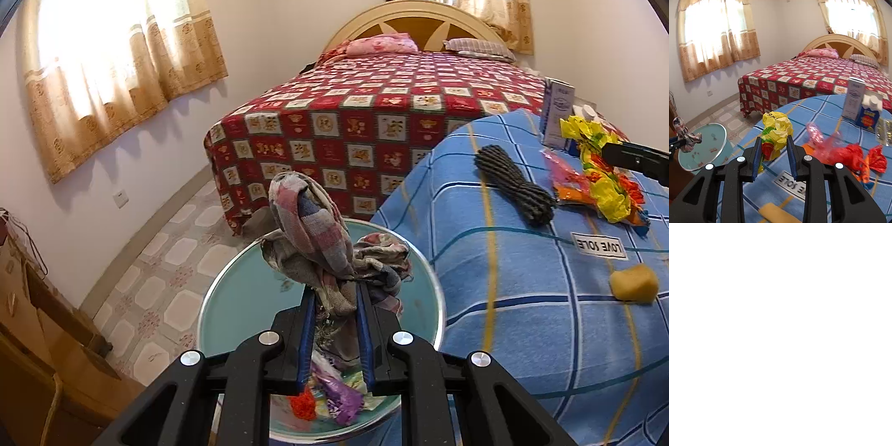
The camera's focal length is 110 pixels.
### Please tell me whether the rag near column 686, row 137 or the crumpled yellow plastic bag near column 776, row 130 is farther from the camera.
rag

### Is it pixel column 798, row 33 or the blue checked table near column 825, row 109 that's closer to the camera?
blue checked table near column 825, row 109

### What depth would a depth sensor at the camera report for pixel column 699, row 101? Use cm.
135.5

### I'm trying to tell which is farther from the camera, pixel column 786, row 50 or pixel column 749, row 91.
pixel column 786, row 50

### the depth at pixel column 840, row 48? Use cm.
173.3

